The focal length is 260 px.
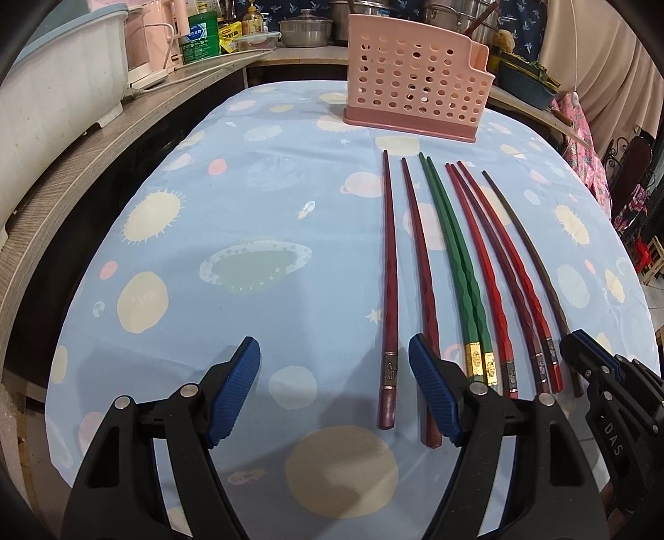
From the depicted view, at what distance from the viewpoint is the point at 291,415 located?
0.111 metres

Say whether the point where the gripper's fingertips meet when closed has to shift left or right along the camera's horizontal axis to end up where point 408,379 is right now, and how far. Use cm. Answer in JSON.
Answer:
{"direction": "right", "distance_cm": 4.0}

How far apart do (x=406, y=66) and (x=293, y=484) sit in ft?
1.208

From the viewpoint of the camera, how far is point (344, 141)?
0.251 meters

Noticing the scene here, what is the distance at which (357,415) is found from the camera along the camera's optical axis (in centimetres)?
11.1

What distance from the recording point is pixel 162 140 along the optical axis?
387 mm

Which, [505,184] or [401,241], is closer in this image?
[401,241]

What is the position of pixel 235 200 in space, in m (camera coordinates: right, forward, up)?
(-0.080, 0.195, 0.057)

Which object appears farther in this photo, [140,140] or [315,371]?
[140,140]

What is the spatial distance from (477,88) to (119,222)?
43.0 cm

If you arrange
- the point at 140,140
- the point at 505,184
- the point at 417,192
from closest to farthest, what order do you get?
the point at 417,192 → the point at 505,184 → the point at 140,140

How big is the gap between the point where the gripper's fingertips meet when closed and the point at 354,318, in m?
0.018

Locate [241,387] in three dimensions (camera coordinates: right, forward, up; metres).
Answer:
(-0.037, 0.091, -0.048)

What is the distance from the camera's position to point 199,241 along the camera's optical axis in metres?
0.170

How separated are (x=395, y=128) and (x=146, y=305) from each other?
320 mm

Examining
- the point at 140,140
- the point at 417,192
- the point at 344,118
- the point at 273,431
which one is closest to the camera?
the point at 273,431

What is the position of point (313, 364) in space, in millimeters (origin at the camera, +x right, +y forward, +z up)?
(-10, 126, -49)

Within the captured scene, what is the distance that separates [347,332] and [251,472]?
93 mm

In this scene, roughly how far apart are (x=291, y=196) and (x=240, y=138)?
135 mm

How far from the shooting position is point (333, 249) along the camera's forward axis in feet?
0.554

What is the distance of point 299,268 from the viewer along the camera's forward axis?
15.9 centimetres

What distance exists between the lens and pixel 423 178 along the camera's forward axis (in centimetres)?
21.9

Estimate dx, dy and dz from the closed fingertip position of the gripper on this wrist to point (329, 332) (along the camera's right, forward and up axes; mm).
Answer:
(-2, 6, 0)

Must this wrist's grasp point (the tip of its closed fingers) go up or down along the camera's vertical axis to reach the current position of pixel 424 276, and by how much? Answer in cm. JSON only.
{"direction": "up", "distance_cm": 3.0}

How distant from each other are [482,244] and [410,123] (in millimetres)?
195

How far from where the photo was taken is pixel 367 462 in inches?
3.84
